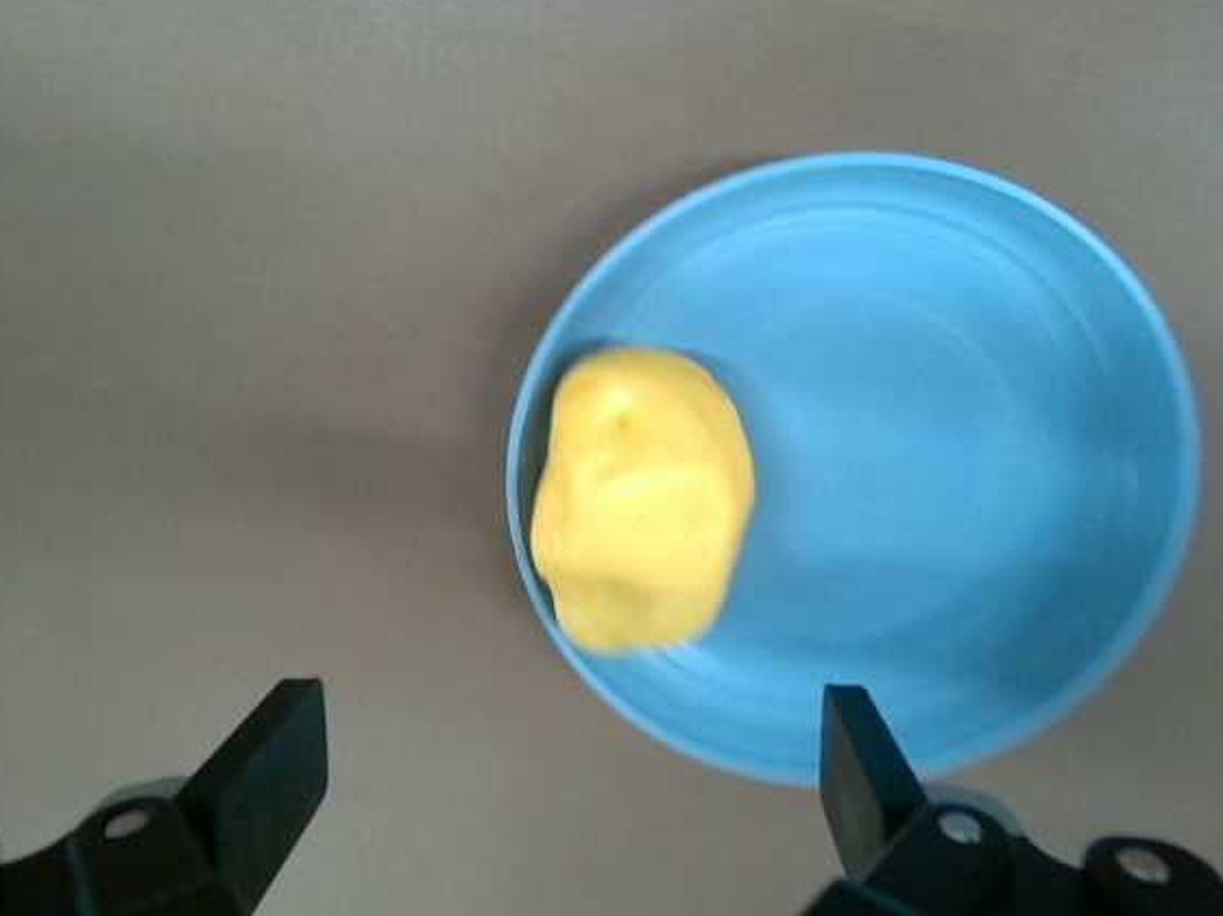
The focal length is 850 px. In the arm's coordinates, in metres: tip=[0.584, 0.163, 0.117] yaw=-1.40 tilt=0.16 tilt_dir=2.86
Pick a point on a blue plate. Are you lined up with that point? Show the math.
Blue plate: at (953, 376)
Going straight down, the gripper lands at: (613, 547)
Error right in the picture ≈ 0.102 m
Error up in the picture ≈ 0.038 m
Picture right, in the arm's axes = (cos(yaw), sin(yaw)) = (cos(-1.40), sin(-1.40)) = (0.170, -0.985)
Picture up, in the arm's axes = (-sin(yaw), cos(yaw)) = (0.985, 0.170)
Move = error right × picture right + error up × picture up = 0.102 × (0.170, -0.985) + 0.038 × (0.985, 0.170) = (0.055, -0.094) m
Goal = tip + move = (0.584, 0.163) + (0.055, -0.094) = (0.639, 0.069) m
Distance to move = √(0.055² + (-0.094)²) = 0.109 m
Lined up (within 0.02 m)? 0.109 ≥ 0.02, so no
